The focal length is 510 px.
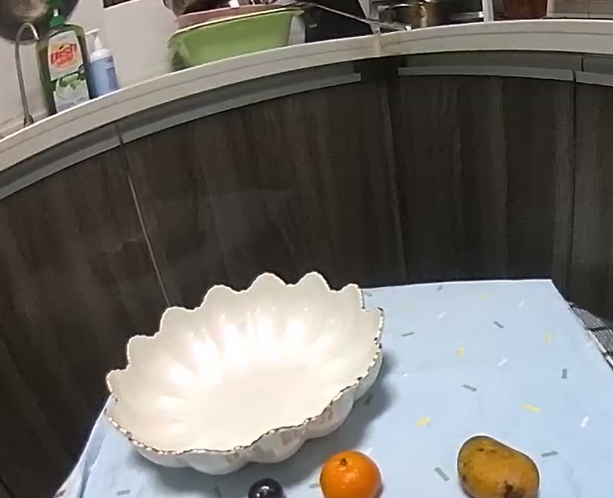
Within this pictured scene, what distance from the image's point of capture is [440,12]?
47.52 inches

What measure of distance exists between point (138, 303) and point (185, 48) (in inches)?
22.95

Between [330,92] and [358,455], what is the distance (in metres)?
0.617

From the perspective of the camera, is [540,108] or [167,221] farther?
[167,221]

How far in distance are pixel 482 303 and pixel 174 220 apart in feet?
1.500

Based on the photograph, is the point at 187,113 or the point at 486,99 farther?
the point at 187,113

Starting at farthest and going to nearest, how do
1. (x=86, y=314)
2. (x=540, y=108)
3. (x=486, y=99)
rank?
(x=86, y=314), (x=486, y=99), (x=540, y=108)

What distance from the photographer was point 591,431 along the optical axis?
35.0 cm

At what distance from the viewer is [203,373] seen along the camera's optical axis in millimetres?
556

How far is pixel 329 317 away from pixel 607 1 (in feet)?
3.119

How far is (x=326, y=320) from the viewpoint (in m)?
0.556

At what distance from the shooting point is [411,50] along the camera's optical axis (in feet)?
2.420

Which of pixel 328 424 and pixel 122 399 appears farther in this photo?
pixel 122 399

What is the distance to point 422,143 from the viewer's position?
815 millimetres

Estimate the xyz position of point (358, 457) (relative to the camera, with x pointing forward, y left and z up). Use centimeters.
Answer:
(35.5, -3.6, -15.5)

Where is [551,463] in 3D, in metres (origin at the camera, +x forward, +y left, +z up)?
(0.332, -0.188, -0.163)

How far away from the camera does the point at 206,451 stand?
13.88 inches

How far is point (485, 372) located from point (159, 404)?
0.338 metres

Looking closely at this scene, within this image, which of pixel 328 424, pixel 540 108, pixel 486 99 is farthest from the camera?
pixel 486 99

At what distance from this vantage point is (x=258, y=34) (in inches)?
40.00

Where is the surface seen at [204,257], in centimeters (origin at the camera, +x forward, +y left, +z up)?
(78.5, 15.9, -0.7)

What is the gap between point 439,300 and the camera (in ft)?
2.007

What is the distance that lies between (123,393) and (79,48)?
0.861 meters
